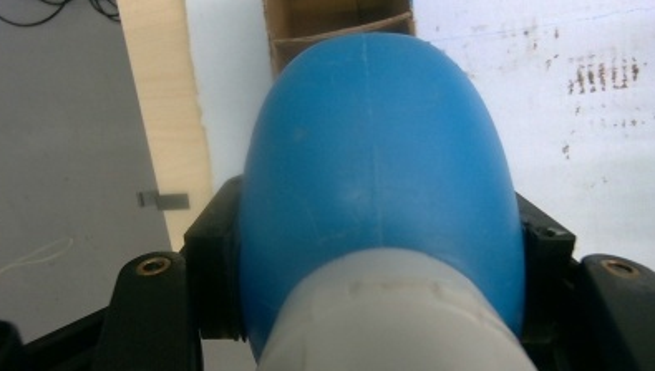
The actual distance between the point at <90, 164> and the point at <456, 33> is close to 1176 millimetres.
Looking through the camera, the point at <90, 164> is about 1142 millimetres away.
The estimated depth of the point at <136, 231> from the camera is 1175 millimetres.
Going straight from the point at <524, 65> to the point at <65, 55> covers 1253 millimetres.
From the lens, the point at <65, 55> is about 1083 millimetres away.
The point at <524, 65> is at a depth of 391 millimetres.
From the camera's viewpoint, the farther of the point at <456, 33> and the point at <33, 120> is the point at <33, 120>.
